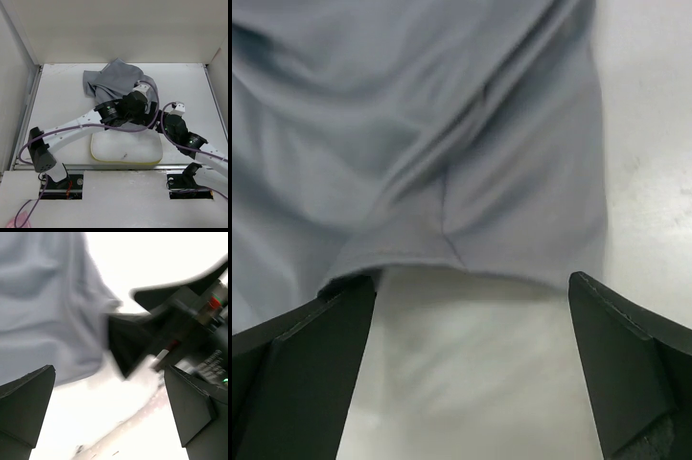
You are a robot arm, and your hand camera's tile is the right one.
How far is the pillowcase hem @ 453,192 from the end of the gripper fingers?
1: 3cm
2: 5cm
3: 11cm
4: 7cm
=> 3
